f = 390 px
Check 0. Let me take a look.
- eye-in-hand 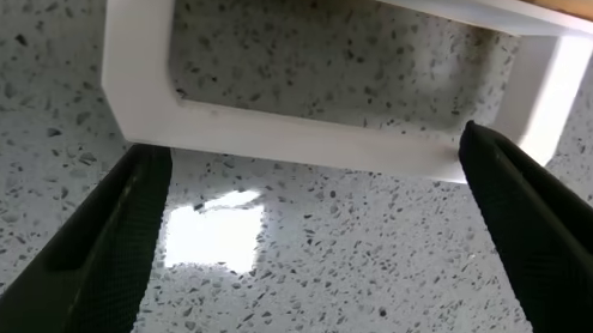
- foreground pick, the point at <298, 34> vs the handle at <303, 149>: the handle at <303, 149>
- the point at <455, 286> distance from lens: 19.7 cm
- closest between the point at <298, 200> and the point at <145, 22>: the point at <145, 22>
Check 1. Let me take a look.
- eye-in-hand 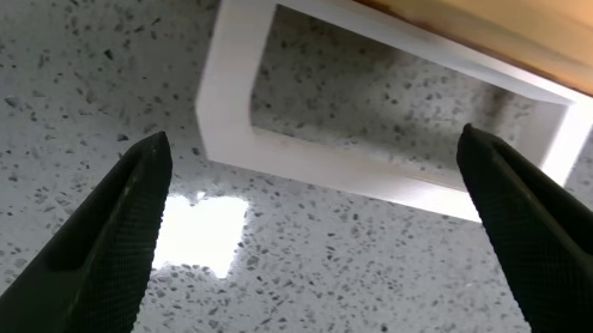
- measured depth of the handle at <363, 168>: 13.5 cm
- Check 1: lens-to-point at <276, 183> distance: 16.9 cm
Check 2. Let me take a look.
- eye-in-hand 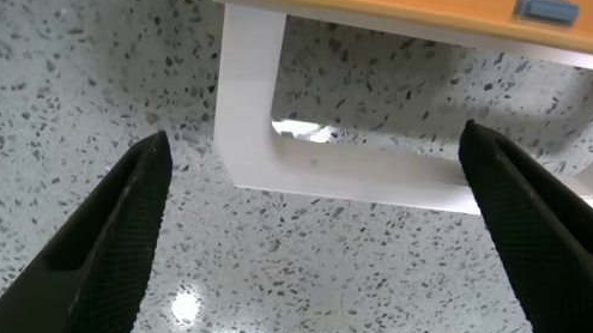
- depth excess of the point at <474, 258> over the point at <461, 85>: 4.3 cm
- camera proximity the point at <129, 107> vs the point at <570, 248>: the point at <570, 248>
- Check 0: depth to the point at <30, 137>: 12.9 cm
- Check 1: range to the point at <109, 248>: 7.7 cm
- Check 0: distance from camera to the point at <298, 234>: 16.6 cm
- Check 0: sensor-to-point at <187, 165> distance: 14.6 cm
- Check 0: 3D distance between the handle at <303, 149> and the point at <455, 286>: 13.1 cm
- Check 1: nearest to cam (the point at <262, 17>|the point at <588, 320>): the point at <588, 320>
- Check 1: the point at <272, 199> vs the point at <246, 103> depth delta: 5.6 cm
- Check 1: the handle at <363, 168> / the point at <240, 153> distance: 4.3 cm
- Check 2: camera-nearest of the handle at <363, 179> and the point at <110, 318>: the point at <110, 318>
